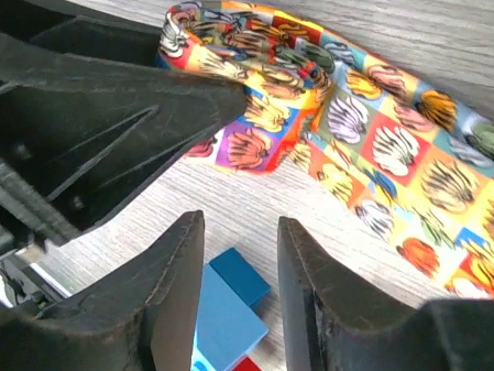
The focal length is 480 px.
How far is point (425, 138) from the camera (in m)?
0.166
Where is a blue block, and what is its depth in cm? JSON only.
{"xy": [245, 281], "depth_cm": 25.5}
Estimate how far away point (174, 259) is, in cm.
10.3
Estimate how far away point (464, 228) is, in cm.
16.4
